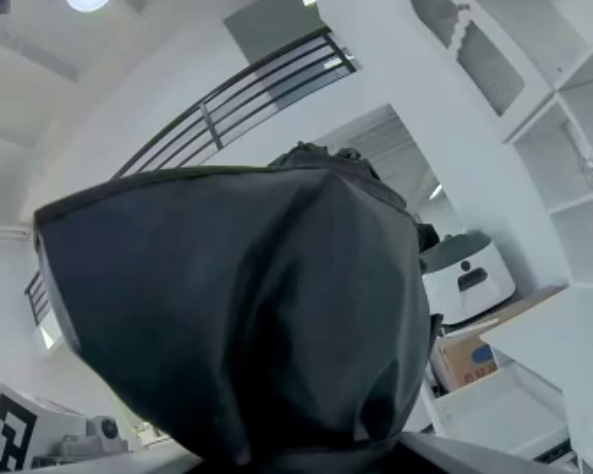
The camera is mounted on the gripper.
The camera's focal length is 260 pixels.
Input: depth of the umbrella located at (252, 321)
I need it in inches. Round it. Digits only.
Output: 3
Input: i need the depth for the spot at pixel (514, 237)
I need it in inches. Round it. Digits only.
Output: 47
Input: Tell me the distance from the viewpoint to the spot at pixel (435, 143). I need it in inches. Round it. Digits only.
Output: 68
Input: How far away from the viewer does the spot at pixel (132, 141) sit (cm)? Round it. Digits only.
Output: 302
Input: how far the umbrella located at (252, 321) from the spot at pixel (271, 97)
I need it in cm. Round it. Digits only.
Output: 299
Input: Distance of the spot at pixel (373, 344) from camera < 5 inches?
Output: Yes.
